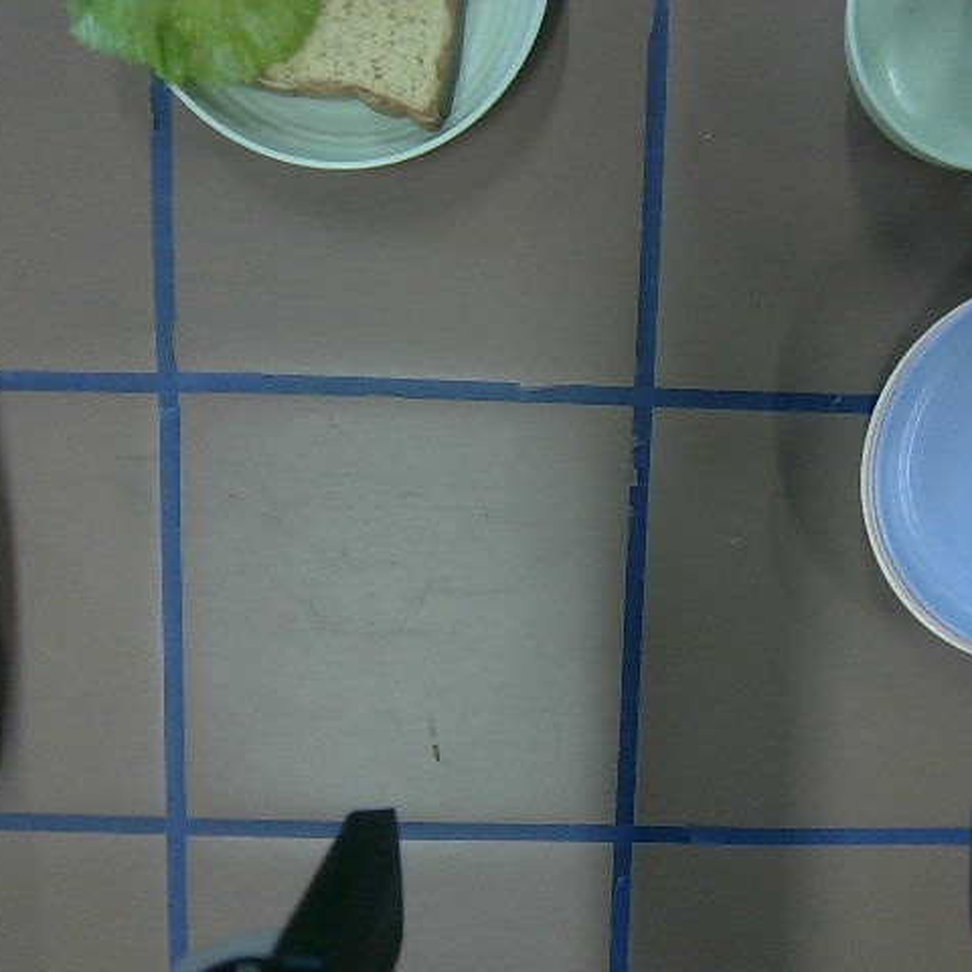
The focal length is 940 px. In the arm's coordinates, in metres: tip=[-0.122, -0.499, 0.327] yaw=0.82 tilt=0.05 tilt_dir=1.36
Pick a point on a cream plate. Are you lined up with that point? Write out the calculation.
Cream plate: pixel (320, 132)
Spot straight below the gripper: (606, 544)
Offset right in the picture ≈ -0.134 m
Offset up in the picture ≈ 0.208 m
Picture right, in the arm's axes = (cos(yaw), sin(yaw)) = (cos(0.82), sin(0.82)) = (0.682, 0.731)
Picture up, in the arm's axes = (-sin(yaw), cos(yaw)) = (-0.731, 0.682)
Move = offset right × picture right + offset up × picture up = -0.134 × (0.682, 0.731) + 0.208 × (-0.731, 0.682) = (-0.243, 0.044) m
Goal = tip + move = (-0.122, -0.499) + (-0.243, 0.044) = (-0.365, -0.455) m
Length of the move = √((-0.243)² + 0.044²) = 0.247 m
Lined up (within 0.02 m)? 0.247 ≥ 0.02, so no
